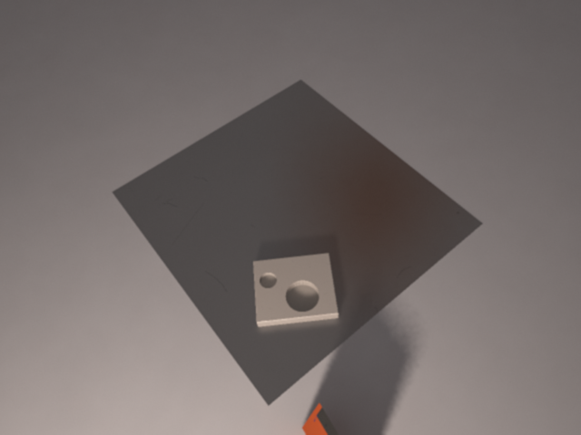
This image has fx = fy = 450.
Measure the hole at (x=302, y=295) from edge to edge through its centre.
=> About 3 cm
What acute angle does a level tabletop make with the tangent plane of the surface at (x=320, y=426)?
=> About 73°
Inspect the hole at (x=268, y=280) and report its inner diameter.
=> About 2 cm
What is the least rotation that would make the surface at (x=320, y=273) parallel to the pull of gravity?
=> About 90°
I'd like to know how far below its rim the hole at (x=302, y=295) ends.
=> About 1 cm
